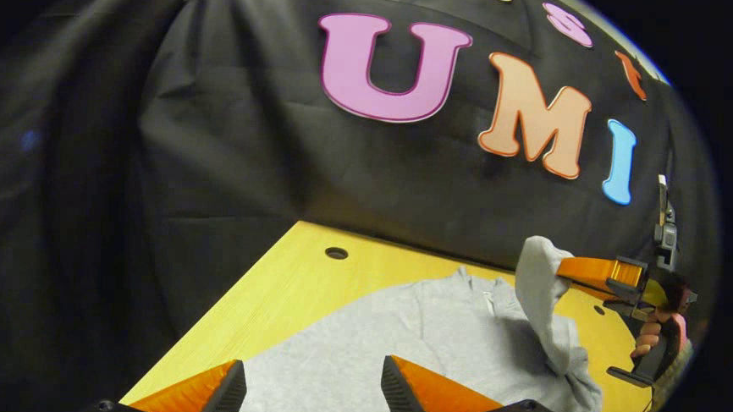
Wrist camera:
Query: Which is further off, the grey sweatshirt @ (386,343) or the yellow wooden table @ (284,285)?
Result: It would be the yellow wooden table.
Query: What's the z-distance of pixel (276,353) from the camera?
Result: Looks like 26.5 cm.
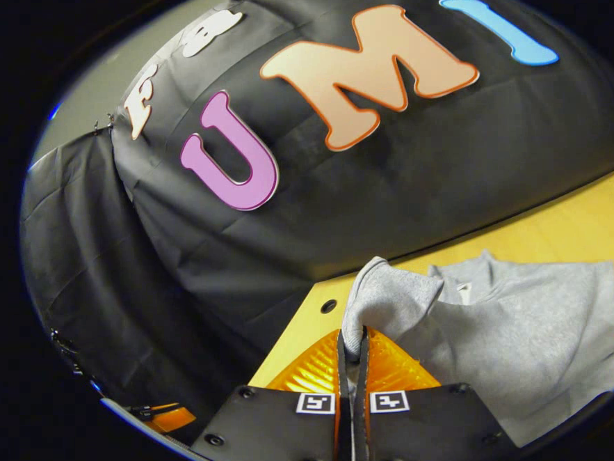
Query: Which is further off, pixel (221,267) or pixel (448,233)?
Result: It would be pixel (221,267).
Query: What's the z-distance of pixel (289,161) from the camera?
Result: Looks like 47.2 cm.
